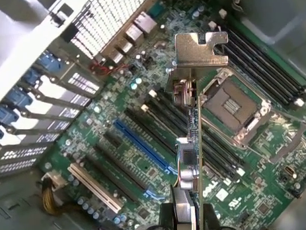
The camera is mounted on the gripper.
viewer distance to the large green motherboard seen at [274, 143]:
32.8 cm
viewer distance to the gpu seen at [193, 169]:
14.5 cm
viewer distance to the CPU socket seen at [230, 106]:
33.5 cm
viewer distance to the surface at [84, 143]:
34.9 cm
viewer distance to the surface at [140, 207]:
33.6 cm
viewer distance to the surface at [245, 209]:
32.5 cm
